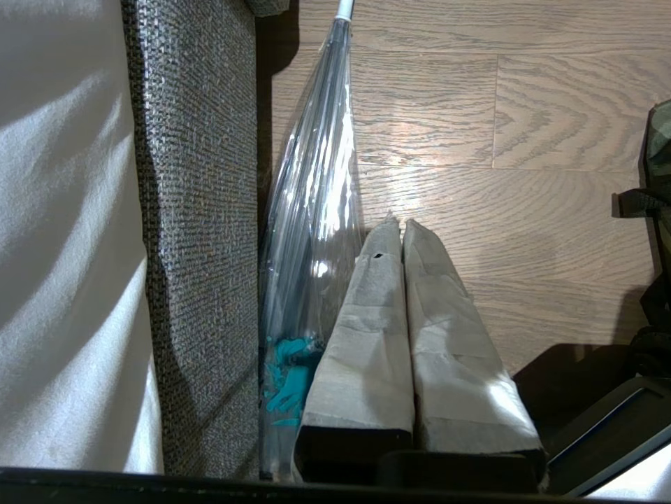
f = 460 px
sensor-to-spot at pixel (316, 260) distance: 49.7 centimetres
depth to the spot at pixel (244, 304): 40.5 centimetres
the spot at pixel (191, 87) distance from viewpoint: 27.8 centimetres
the spot at pixel (261, 446) depth value: 49.8 centimetres
